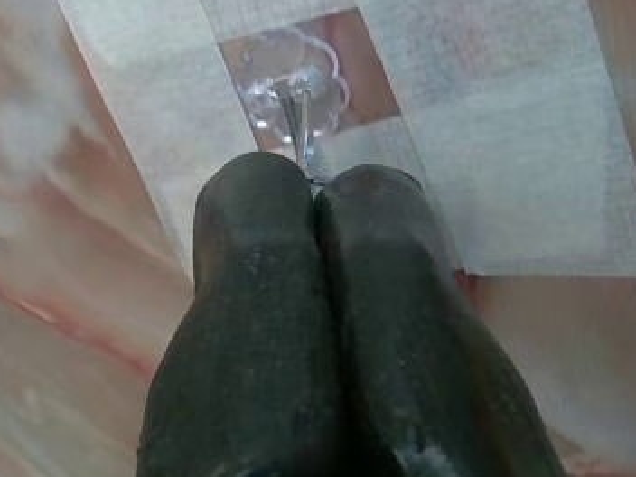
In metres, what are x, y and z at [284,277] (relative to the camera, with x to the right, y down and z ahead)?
(-0.004, 0.004, 0.076)

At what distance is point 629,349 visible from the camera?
0.448 feet

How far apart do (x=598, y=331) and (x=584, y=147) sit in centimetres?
3.7

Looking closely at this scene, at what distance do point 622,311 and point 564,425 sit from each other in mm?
32

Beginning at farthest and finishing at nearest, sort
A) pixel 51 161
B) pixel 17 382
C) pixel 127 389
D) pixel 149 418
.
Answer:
pixel 17 382, pixel 127 389, pixel 51 161, pixel 149 418

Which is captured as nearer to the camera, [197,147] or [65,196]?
[197,147]

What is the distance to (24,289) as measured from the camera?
206 mm

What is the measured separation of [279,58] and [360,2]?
20 millimetres

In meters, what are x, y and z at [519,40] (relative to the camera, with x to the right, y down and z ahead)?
(0.031, -0.031, 0.112)

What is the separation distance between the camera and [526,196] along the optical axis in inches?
4.97

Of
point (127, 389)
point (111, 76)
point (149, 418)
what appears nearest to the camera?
point (149, 418)

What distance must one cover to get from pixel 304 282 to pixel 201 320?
0.038 ft

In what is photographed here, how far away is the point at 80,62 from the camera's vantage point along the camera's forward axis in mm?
149

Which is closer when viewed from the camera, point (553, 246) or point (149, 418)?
point (149, 418)

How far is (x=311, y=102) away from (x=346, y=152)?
1.1 centimetres

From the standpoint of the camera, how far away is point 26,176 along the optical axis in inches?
6.97

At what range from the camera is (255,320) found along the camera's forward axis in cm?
6.9

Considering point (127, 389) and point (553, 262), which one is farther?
point (127, 389)

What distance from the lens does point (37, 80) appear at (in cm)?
15.7

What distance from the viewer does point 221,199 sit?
0.106m

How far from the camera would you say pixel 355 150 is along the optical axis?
134 millimetres

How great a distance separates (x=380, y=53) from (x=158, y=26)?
0.045 metres

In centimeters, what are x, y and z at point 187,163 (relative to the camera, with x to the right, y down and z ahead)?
(-2.8, -1.6, 15.3)
